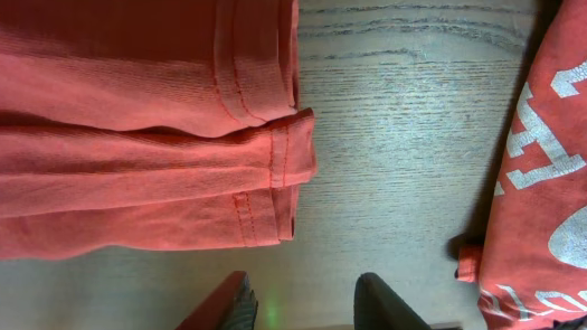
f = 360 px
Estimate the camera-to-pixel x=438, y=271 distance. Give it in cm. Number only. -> 27.8
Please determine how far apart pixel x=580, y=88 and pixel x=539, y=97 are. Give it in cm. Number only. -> 1.5
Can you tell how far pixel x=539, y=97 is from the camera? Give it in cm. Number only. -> 15.2
